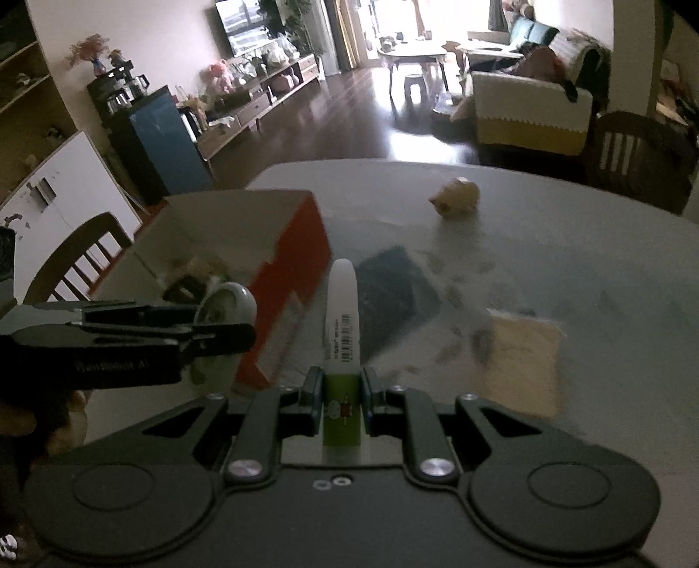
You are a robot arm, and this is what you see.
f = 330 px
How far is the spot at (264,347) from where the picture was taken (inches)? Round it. 13 in.
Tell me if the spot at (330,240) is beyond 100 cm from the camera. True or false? False.
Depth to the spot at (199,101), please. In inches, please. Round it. 84 in.
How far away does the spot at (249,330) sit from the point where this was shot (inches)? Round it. 7 in.
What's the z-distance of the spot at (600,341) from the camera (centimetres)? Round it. 28 cm.
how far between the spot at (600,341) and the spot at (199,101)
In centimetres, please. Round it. 291 cm.
